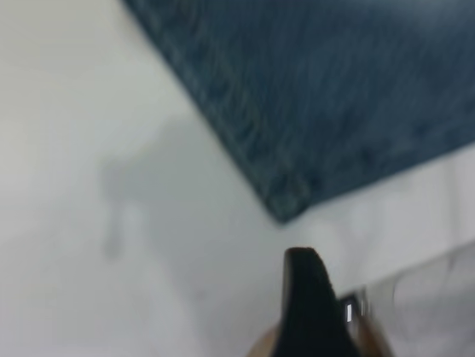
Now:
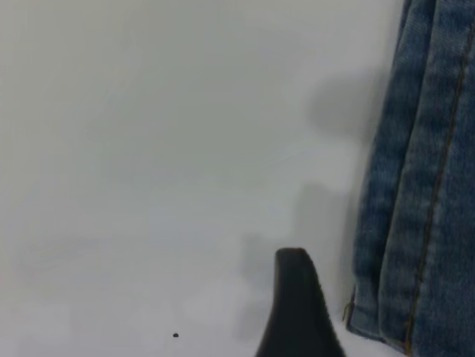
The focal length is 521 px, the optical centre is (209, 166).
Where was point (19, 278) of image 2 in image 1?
out of view
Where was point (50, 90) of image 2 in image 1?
out of view
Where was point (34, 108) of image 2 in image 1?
out of view
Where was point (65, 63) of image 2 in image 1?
out of view
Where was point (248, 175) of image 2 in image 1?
out of view
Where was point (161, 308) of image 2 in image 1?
out of view
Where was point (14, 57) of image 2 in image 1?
out of view
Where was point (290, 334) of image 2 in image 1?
on the gripper
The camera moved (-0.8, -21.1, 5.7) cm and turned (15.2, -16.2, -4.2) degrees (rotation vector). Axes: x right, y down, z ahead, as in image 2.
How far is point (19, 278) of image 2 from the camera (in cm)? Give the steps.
In image 1: out of view, so can't triangulate
Depth by eye ≈ 26.1 cm
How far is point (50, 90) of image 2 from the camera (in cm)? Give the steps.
In image 1: out of view, so can't triangulate
Depth by eye ≈ 26.4 cm
